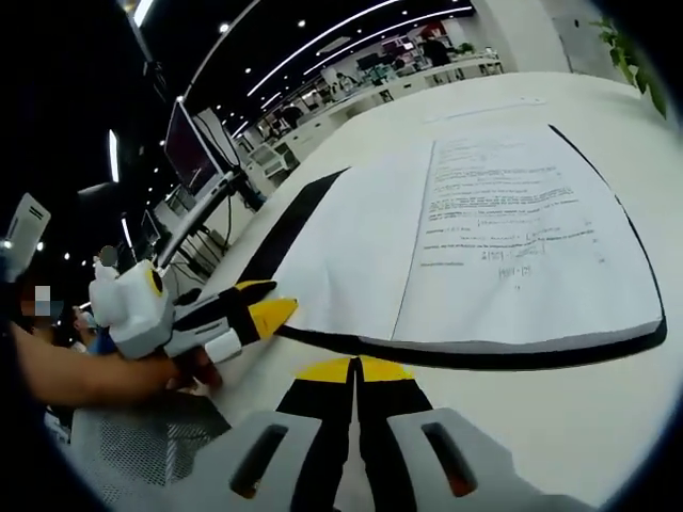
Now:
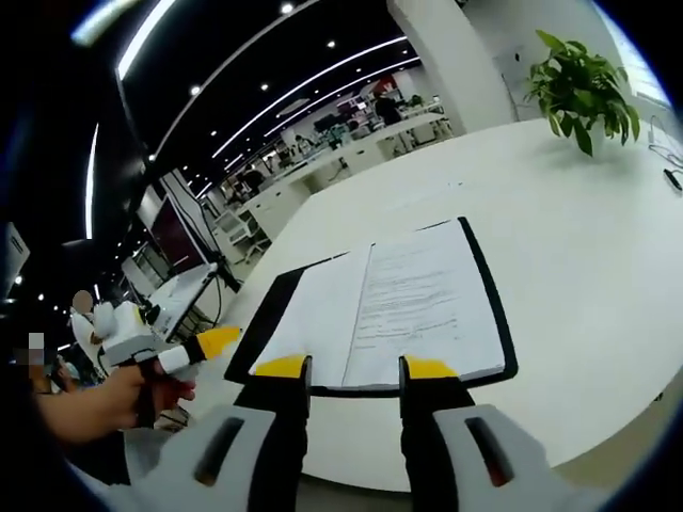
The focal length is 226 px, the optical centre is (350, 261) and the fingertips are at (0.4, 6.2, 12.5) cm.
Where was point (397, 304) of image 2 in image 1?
[490, 200]
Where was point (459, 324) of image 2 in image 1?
[598, 239]
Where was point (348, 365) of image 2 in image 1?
[407, 295]
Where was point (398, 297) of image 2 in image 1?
[490, 190]
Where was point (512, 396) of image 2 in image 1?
out of view
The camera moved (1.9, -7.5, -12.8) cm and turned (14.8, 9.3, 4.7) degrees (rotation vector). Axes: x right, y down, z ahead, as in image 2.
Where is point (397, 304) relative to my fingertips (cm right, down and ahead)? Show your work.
In image 1: (490, 200)
Lens distortion: too large to triangulate
Estimated depth: about 30.7 cm
Right of the camera: about 6.6 cm
Down from the camera: about 6.1 cm
From the fingertips = (right, down, depth) - fingertips = (6.6, 6.1, 30.7) - (0.4, 6.2, 12.5) = (6.2, -0.1, 18.2) cm
Would the fingertips close on that exact spot? no
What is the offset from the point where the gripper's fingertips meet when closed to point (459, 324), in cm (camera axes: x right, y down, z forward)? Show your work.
In image 1: (598, 239)
Lens distortion: too large to triangulate
Estimated depth: about 23.1 cm
Right of the camera: about 12.6 cm
Down from the camera: about 7.3 cm
From the fingertips = (right, down, depth) - fingertips = (12.6, 7.3, 23.1) - (0.4, 6.2, 12.5) = (12.2, 1.1, 10.6) cm
Would the fingertips close on that exact spot? no
